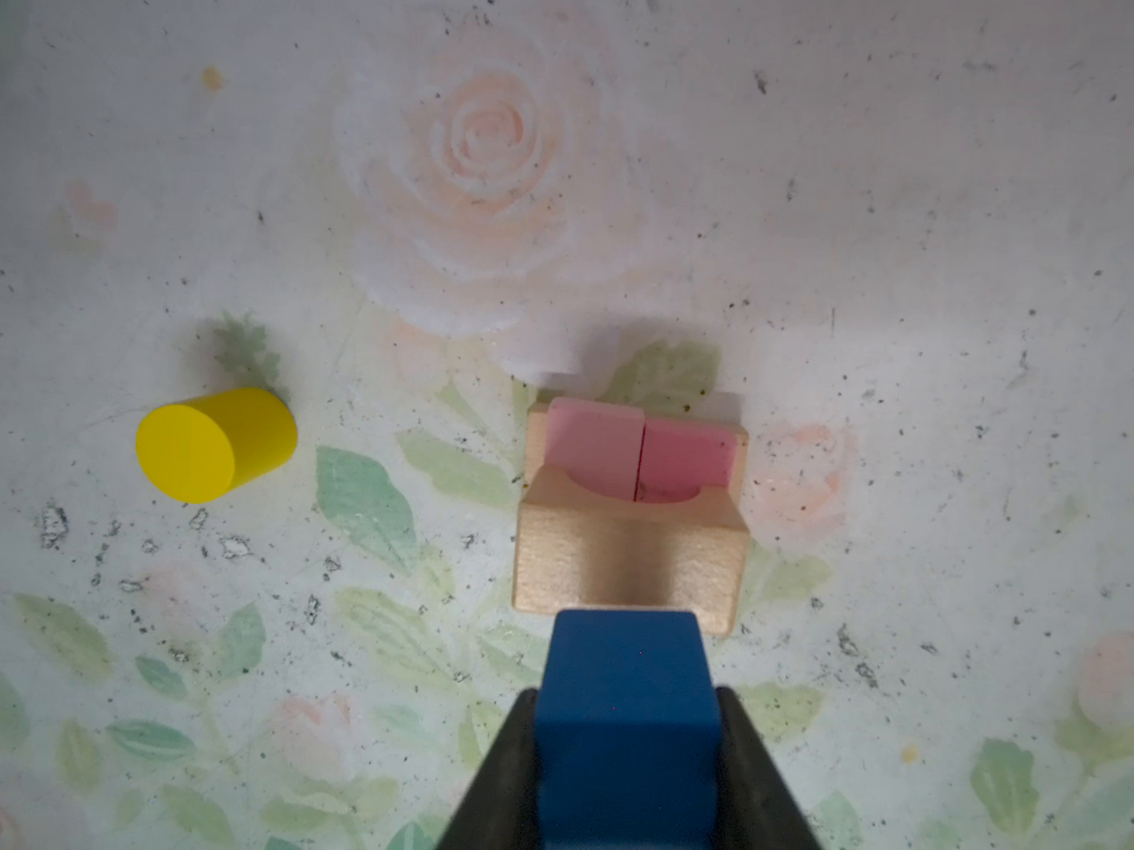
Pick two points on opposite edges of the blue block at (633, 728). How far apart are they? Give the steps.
Actual span: about 2.9 cm
Edges: (534, 728), (721, 728)
Span in pixels = 721 - 534 = 187 px
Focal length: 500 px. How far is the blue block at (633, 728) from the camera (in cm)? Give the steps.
Depth = focal length * actual span / span in pixels = 500 * 2.9 / 187 = 7.8 cm
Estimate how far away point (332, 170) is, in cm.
16.1
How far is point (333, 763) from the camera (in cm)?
21.7
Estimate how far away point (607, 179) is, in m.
0.161
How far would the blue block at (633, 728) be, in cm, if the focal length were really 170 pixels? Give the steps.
Depth = focal length * actual span / span in pixels = 170 * 2.9 / 187 = 2.6 cm
